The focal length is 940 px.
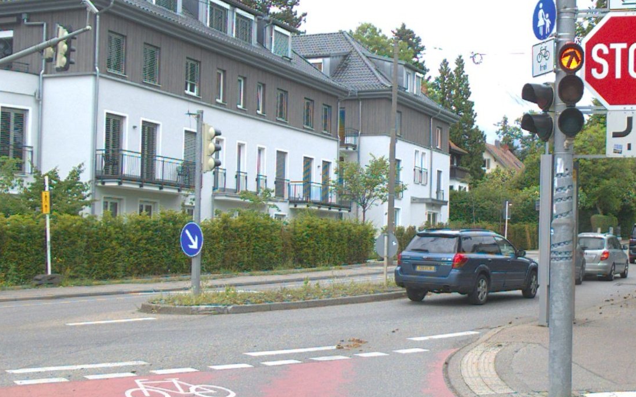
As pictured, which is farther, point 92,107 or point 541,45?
point 92,107

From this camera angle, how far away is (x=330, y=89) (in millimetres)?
52590

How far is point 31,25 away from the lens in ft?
123

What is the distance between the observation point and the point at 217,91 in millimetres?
43462

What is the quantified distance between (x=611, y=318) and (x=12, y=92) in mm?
27080

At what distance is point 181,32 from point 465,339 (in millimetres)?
29043

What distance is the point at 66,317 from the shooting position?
16.9m

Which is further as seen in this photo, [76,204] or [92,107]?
[92,107]

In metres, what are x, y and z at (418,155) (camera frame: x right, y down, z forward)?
(6.84, -2.83, 64.11)

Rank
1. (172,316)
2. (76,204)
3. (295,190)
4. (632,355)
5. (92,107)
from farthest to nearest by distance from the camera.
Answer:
(295,190), (92,107), (76,204), (172,316), (632,355)

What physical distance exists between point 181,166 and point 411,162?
81.7 ft

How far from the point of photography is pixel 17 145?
36750 millimetres

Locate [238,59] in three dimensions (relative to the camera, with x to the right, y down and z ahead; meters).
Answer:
(-3.64, -6.17, 44.63)

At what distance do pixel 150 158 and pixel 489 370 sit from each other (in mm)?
31010

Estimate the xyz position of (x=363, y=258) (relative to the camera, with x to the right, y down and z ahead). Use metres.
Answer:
(1.93, 2.41, 39.94)

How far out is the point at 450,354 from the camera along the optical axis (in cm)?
1204

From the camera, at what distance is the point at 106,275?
29306 mm

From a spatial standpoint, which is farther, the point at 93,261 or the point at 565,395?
the point at 93,261

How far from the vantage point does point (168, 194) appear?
40.0m

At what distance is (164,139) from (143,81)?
2488mm

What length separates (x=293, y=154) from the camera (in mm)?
49543

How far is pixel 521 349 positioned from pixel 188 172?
101ft

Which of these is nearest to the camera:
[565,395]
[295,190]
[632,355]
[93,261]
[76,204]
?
[565,395]
